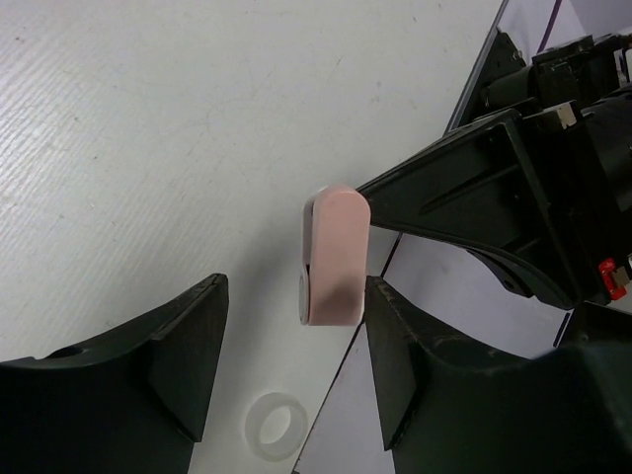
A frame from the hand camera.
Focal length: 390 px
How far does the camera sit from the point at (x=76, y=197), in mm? ~253 mm
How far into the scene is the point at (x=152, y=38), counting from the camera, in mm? ~278 mm
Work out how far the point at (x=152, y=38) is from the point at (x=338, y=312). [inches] ~9.6 in
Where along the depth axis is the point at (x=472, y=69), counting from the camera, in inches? ~19.1 in
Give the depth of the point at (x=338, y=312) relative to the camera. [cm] ~16.8 cm
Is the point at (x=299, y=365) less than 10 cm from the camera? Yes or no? No
